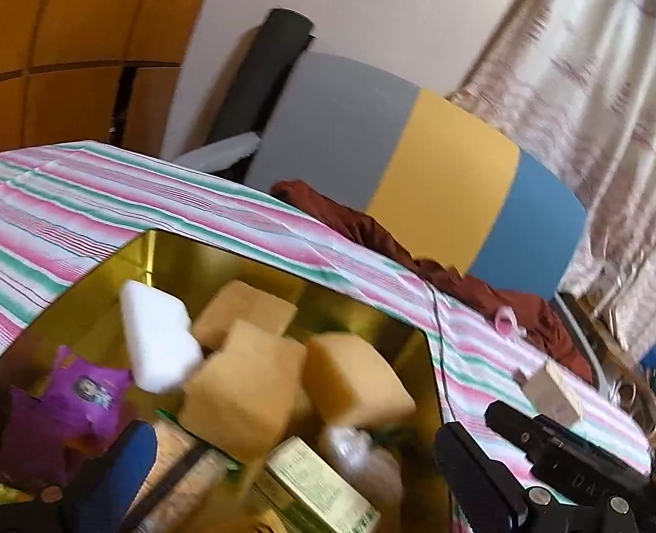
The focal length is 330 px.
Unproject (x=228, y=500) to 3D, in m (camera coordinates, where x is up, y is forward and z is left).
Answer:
(-0.134, 0.151, 0.056)

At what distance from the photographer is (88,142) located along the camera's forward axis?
1.693 ft

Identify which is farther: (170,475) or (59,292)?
(59,292)

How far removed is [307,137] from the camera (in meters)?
0.954

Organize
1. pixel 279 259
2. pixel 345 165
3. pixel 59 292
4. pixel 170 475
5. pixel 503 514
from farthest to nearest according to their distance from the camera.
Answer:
pixel 345 165 → pixel 279 259 → pixel 59 292 → pixel 170 475 → pixel 503 514

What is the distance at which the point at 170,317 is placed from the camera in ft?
0.724

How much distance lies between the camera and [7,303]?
18.9 centimetres

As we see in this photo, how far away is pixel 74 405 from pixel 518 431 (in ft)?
0.824

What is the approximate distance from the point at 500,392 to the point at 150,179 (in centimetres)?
58.4

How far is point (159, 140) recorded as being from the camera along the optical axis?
3.997ft

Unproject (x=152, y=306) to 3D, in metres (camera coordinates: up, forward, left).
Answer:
(-0.026, 0.215, 0.125)

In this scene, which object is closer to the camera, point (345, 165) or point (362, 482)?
point (362, 482)

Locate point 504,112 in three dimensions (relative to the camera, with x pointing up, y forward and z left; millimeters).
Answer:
(599, 1024, -658)

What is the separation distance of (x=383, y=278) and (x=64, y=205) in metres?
0.446

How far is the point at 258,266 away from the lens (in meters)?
0.289

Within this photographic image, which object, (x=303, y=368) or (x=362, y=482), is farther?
(x=303, y=368)

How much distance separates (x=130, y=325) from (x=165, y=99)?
1279mm

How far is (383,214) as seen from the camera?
998 mm

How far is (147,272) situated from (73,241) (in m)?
0.108

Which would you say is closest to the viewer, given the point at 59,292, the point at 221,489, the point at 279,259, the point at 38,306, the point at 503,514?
the point at 503,514

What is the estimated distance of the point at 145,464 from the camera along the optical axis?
0.261ft

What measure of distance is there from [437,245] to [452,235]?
2.29 inches

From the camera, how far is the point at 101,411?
144 millimetres
